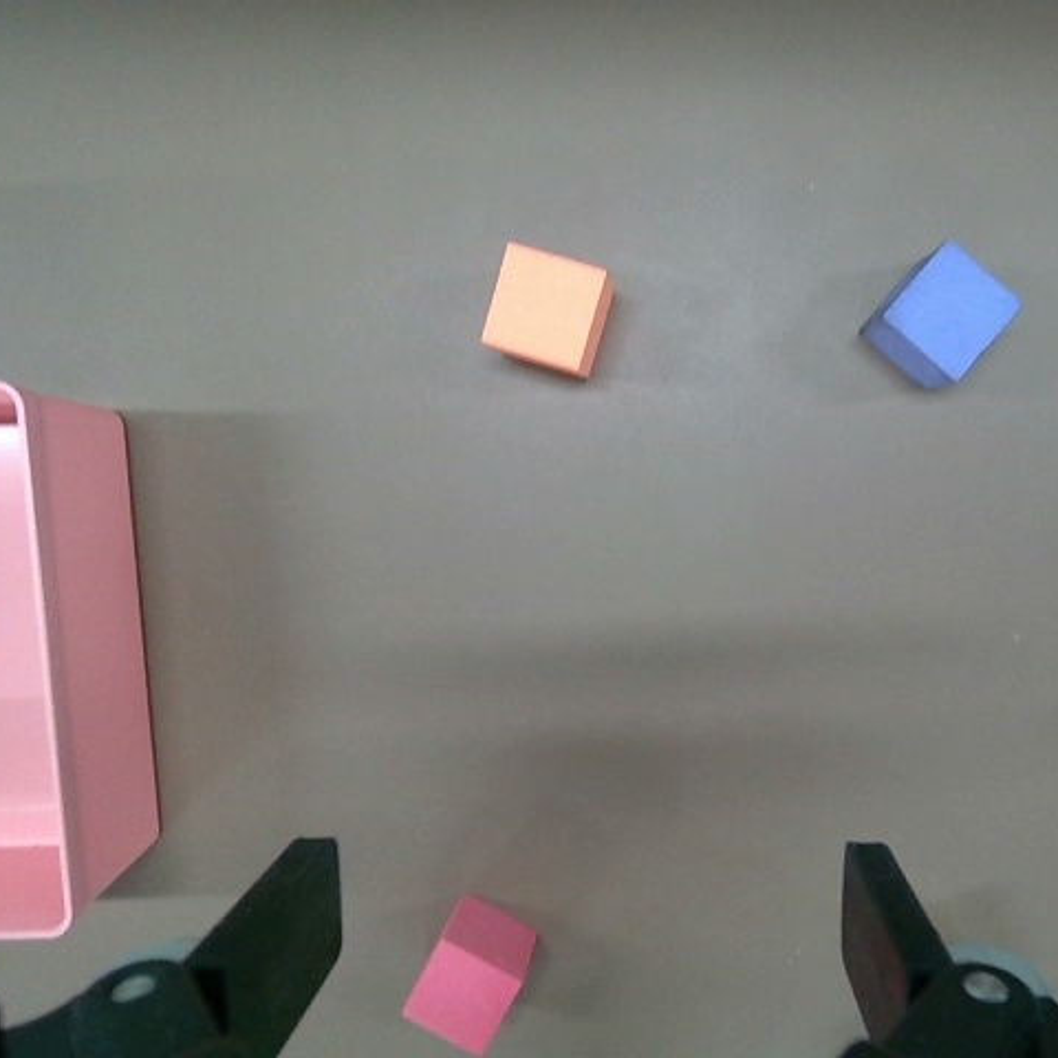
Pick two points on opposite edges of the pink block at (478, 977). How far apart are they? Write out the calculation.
True span ≈ 5.8 cm
Edge pixels: (433, 954), (515, 997)
Apparent span = √((515 − 433)² + (997 − 954)²) = 93 px
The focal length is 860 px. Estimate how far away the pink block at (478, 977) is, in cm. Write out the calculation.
Depth = focal length × true span / apparent span = 860 × 5.8 / 93 = 53.6 cm
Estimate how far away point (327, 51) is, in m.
0.543
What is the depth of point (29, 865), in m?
0.569
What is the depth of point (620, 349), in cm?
55.6
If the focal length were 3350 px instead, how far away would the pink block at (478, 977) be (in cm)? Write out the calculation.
Depth = focal length × true span / apparent span = 3350 × 5.8 / 93 = 208.9 cm
